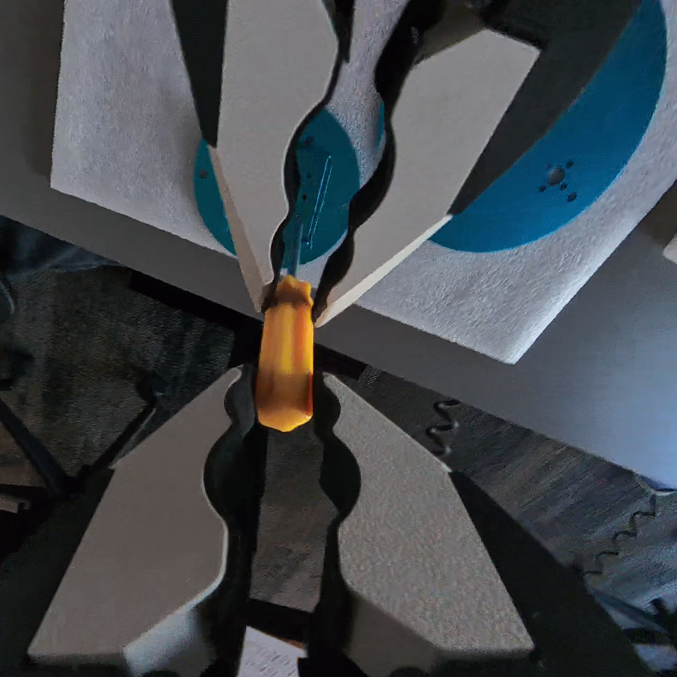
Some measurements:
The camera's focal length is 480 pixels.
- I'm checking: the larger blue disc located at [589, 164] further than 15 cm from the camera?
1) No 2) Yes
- 2)
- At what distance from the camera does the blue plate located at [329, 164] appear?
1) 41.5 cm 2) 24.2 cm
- 2)
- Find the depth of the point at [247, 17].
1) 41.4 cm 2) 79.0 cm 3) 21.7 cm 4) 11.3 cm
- 4)
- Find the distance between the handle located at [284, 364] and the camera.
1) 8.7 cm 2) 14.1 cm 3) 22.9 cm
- 2)
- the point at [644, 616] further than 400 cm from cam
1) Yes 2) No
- 2)
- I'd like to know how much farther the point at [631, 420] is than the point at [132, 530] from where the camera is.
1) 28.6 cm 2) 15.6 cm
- 1)
